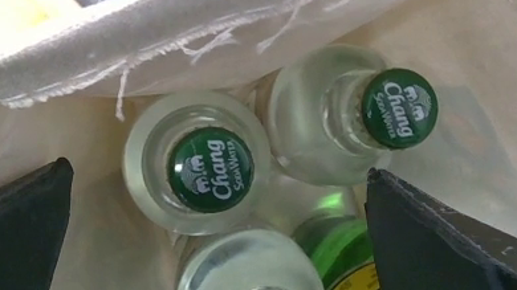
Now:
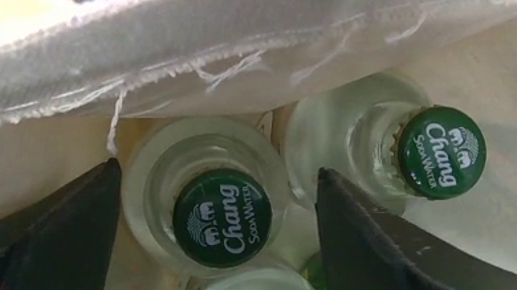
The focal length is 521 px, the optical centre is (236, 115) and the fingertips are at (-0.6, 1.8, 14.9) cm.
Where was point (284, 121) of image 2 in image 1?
[266, 96]
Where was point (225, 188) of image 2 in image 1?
[212, 143]
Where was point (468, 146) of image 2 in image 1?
[422, 101]
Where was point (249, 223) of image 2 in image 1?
[234, 172]
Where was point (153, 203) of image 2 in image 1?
[149, 164]
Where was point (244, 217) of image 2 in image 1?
[230, 168]
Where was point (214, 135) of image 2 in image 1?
[202, 106]
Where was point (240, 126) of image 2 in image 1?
[225, 98]
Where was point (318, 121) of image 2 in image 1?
[294, 91]
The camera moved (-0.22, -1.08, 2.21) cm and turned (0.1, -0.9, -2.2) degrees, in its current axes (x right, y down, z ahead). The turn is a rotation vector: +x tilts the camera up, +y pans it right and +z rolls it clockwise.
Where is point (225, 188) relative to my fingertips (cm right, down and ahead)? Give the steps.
Same point in image 1: (212, 143)
Lens distortion: small
With the camera's turn undone = (212, 143) rotated by (-0.1, 0.9, 2.2) degrees = (219, 143)
Parallax in y = 143 - 188 = -45 px
Pixels from centre = 143 - 115 = 28 px
Depth = (focal length · move down - pixels from centre · move ahead) / parallax = (521 · (-1.08) - 28 · 2.21) / (-45) = (-562.68 - 61.88) / (-45) = -624.56 / (-45) = 13.9 cm
Right of the camera = (x - centre x) · depth / focal length = (225 - 236) · 13.9 / 521 = -0.3 cm
Down from the camera = (y - centre y) · depth / focal length = (188 - 115) · 13.9 / 521 = 1.9 cm
Offset = (right, down, depth) - fingertips = (-0.3, 1.9, 13.9) - (-0.6, 1.8, 14.9) = (0.3, 0.1, -1.0) cm
Would closing now pinch that exact spot? yes
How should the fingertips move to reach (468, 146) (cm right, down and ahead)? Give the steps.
Same point in image 1: (422, 101)
Lens distortion: small
With the camera's turn undone = (422, 101) rotated by (-0.1, 0.9, 2.2) degrees = (432, 109)
Parallax in y = 109 - 146 = -37 px
Pixels from centre = 109 - 115 = -6 px
Depth = (focal length · move down - pixels from centre · move ahead) / parallax = (521 · (-1.08) - (-6) · 2.21) / (-37) = (-562.68 - (-13.26)) / (-37) = -549.42 / (-37) = 14.8 cm
Right of the camera = (x - centre x) · depth / focal length = (468 - 236) · 14.8 / 521 = 6.6 cm
Down from the camera = (y - centre y) · depth / focal length = (146 - 115) · 14.8 / 521 = 0.9 cm
Offset = (right, down, depth) - fingertips = (6.6, 0.9, 14.8) - (-0.6, 1.8, 14.9) = (7.2, -0.9, -0.1) cm
Would closing now pinch that exact spot? no
